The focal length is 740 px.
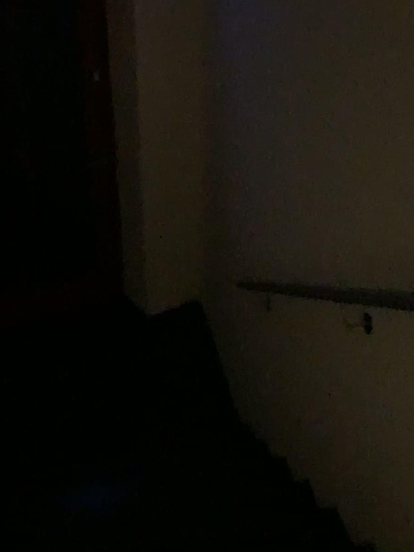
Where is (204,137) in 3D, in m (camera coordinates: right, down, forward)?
(-0.01, -0.74, 3.97)

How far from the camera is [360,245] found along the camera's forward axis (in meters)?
2.02

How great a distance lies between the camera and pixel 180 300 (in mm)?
4829

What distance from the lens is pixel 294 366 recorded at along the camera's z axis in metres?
2.76

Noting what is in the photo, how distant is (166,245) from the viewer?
15.0 ft

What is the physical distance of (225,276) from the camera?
394 centimetres

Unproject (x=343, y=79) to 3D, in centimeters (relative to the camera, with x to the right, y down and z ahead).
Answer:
(37, -53, 201)

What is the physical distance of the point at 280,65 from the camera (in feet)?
8.37

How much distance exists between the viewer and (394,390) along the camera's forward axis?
1.88 metres

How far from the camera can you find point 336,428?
2.37 metres

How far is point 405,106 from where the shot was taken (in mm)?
1654

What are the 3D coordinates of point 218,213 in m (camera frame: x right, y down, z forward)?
(0.06, -0.33, 3.95)

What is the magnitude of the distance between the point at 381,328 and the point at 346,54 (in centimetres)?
73
